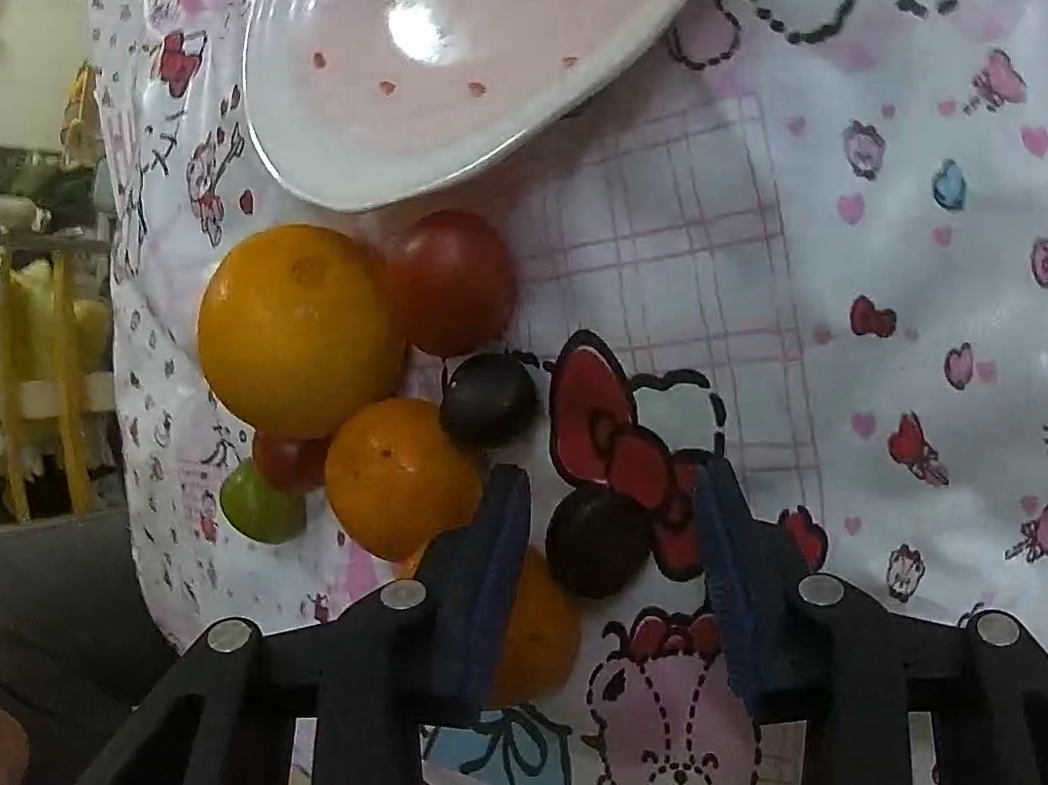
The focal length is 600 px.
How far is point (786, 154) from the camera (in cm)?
10.4
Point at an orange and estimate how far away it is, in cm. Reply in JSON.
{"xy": [297, 334], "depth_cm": 13.6}
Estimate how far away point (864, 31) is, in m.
0.095
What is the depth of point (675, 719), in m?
0.112
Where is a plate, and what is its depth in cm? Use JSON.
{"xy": [422, 27], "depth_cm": 16.4}
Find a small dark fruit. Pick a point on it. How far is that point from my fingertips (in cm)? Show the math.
Where the fingertips would meet: at (617, 495), depth ≈ 12.9 cm
Small dark fruit: at (600, 531), depth ≈ 11.9 cm
Ahead = object depth − fingertip depth = 11.9 − 12.9 = -1.0 cm
Right of the fingertips ≈ -0.4 cm
Down from the fingertips ≈ 0.5 cm
Straight-line distance = √(ahead² + right² + down²) = √((-1.0)² + (-0.4)² + 0.5²) = 1.2 cm
